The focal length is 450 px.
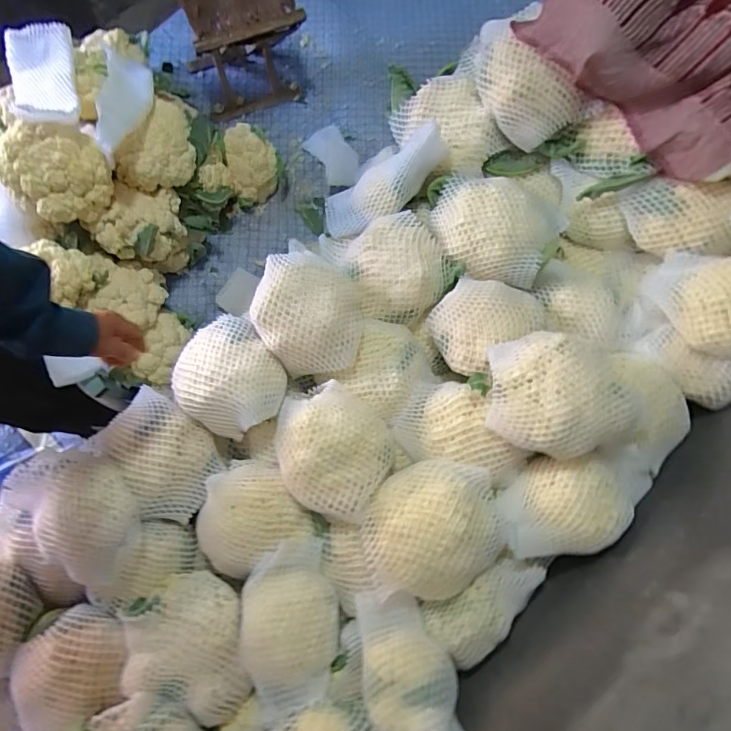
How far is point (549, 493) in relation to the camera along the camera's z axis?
2.514 feet

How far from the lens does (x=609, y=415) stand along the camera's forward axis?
72.8cm

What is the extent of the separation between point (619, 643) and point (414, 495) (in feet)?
1.04

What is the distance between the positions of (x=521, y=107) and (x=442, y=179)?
0.18m

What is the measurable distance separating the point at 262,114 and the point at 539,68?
731mm

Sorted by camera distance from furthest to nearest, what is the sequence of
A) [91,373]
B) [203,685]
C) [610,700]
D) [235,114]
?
[235,114], [91,373], [203,685], [610,700]

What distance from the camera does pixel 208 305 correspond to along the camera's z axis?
1093 millimetres

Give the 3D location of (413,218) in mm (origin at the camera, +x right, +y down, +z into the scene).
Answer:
(91, -299, 918)

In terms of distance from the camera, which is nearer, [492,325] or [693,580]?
[693,580]

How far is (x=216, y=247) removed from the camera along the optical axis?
1.13 metres

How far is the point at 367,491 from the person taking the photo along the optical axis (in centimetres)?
75.7

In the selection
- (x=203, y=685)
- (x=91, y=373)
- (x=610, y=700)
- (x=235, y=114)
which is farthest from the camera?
(x=235, y=114)

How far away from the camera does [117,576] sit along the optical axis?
2.338 ft

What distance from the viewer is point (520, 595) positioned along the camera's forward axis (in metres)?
0.78

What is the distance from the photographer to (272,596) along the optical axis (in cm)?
72.5

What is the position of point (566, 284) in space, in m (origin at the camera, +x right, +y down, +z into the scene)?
(0.374, -0.157, 0.897)

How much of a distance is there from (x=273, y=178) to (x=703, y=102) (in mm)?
855

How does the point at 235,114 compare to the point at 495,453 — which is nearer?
the point at 495,453

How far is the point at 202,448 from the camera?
31.43 inches

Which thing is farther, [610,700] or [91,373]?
[91,373]

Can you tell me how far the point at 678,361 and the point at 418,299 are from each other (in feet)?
1.49

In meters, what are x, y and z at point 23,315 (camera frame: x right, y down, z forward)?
(-0.380, -0.056, 0.464)

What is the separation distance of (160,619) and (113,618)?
10.3cm
